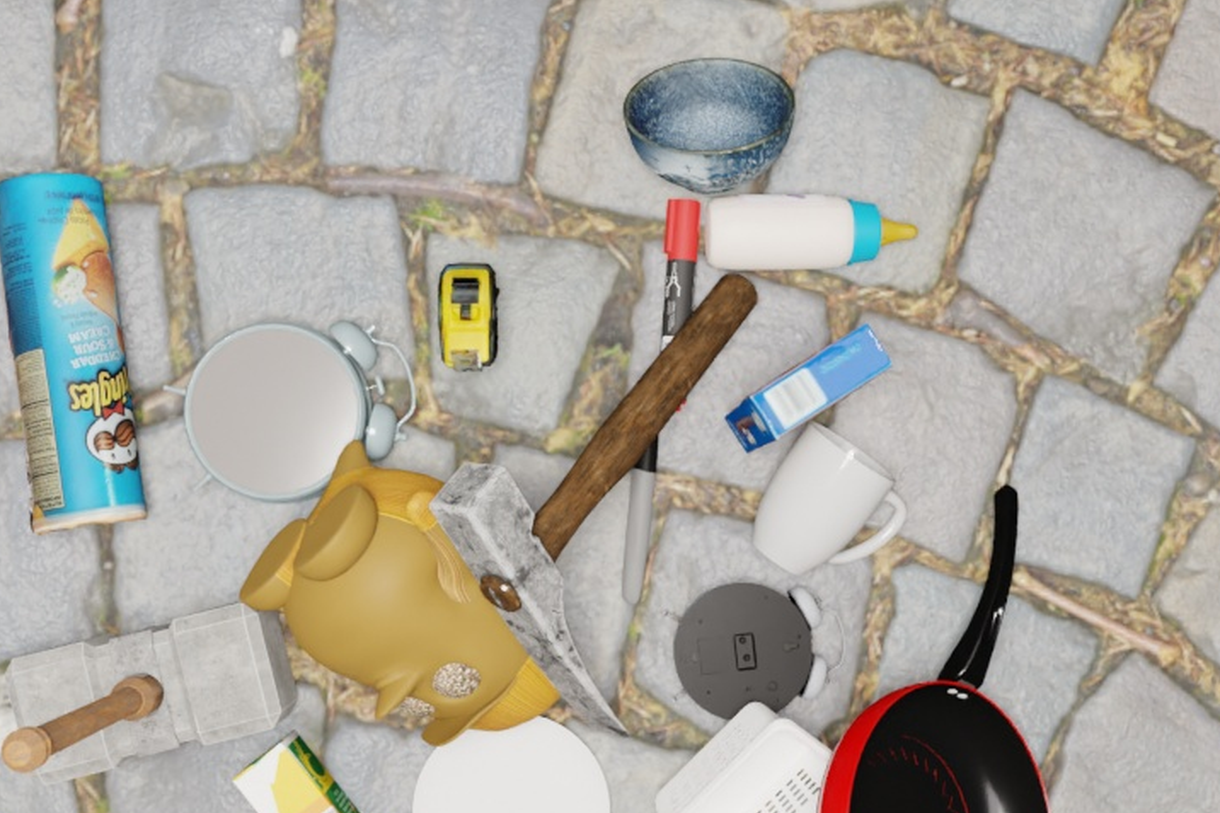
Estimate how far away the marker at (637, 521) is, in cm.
108.3
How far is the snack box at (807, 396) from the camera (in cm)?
102.0
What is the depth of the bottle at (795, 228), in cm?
107.1
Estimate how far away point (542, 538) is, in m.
1.010
